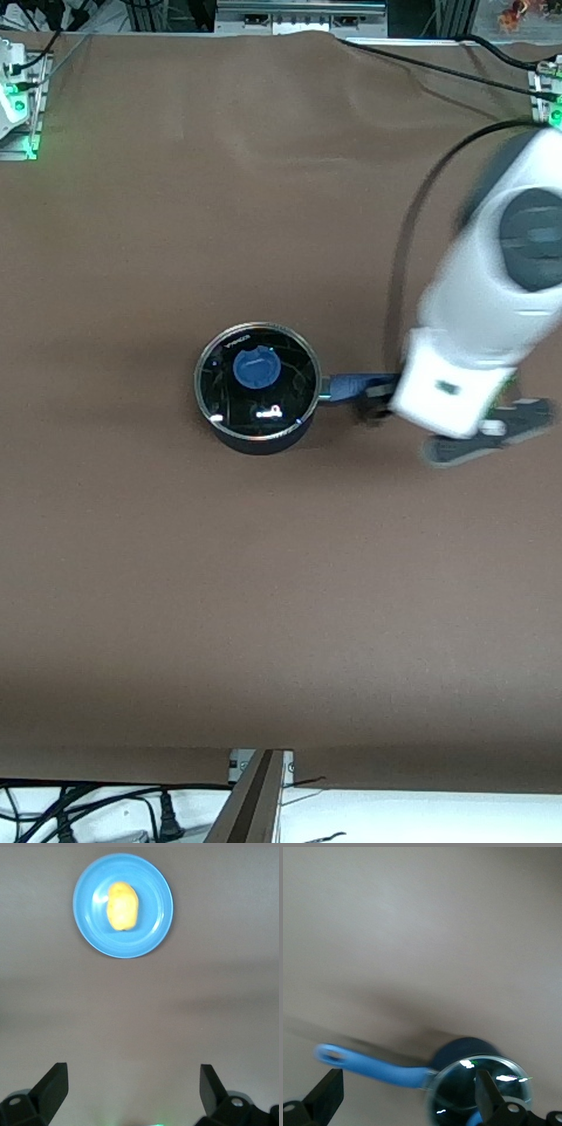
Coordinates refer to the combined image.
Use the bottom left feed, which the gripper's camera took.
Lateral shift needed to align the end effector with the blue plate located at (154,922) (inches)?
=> Right by 0.9 inches.
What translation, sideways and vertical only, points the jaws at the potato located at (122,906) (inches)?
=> Left by 1.6 inches and up by 7.1 inches.
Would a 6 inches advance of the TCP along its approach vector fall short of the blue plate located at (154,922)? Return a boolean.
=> True
